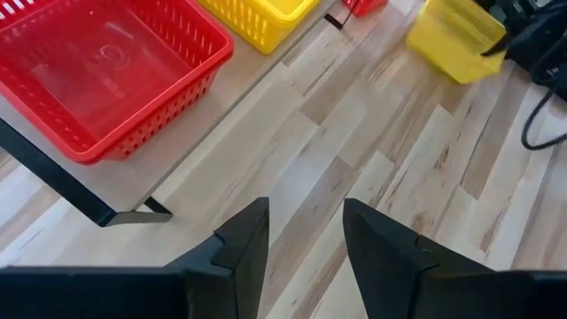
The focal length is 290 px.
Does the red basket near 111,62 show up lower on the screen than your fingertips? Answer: No.
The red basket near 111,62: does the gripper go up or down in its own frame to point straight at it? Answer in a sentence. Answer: In the gripper's own frame, the vertical direction toward the red basket near 111,62 is up.
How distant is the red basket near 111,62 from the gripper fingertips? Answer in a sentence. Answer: The distance separating the red basket near 111,62 from the fingertips is 207 mm.
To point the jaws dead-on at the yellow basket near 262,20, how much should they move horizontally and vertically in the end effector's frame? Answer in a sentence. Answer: In the gripper's own frame, pointing the fingers straight at the yellow basket near 262,20 calls for a shift of 28 mm left and 83 mm up.
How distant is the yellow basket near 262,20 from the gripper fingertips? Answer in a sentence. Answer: The distance separating the yellow basket near 262,20 from the fingertips is 171 mm.
